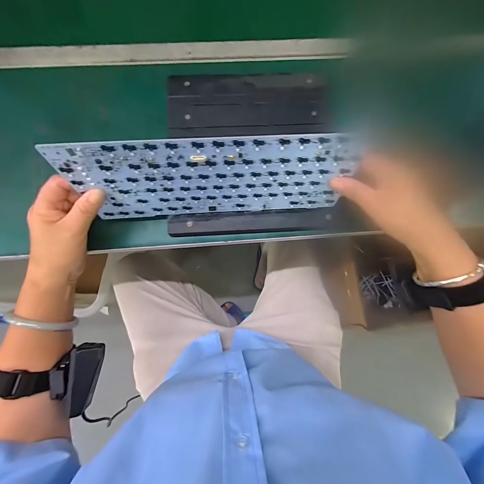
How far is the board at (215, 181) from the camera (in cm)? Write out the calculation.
Opposite edges: (53, 169), (357, 156)
Physical span ~ 34.5 cm
Apparent span = sqrt((357 - 53)**2 + (169 - 156)**2) = 304 px
Focal length ~ 240 px
Distance from the camera = focal length * physical span / apparent span = 240 * 34.5 / 304 = 27.2 cm
